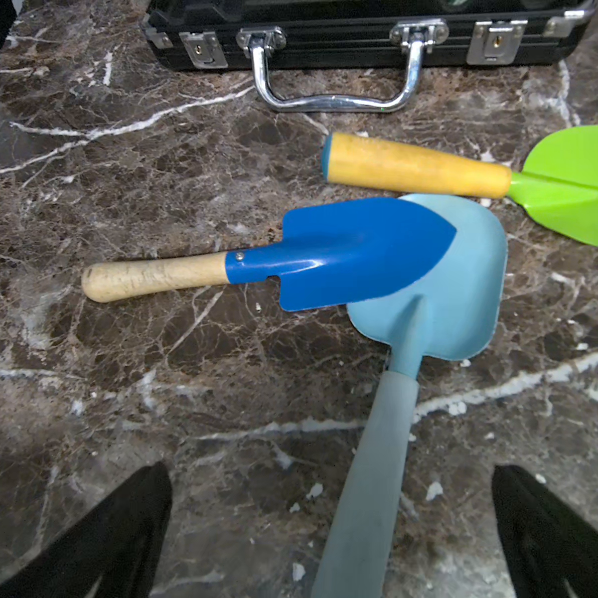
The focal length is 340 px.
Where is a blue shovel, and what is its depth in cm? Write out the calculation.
Location: (355, 250)
Endpoints: (84, 292), (454, 236)
Span in the image = √((454 - 84)² + (292 - 236)²) = 374 px
Physical span ≈ 20.6 cm
Depth = focal length · physical span / span in the image = 340 · 20.6 / 374 = 18.7 cm
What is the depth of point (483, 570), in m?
0.14
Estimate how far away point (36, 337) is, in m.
0.21
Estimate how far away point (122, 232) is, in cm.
22.7
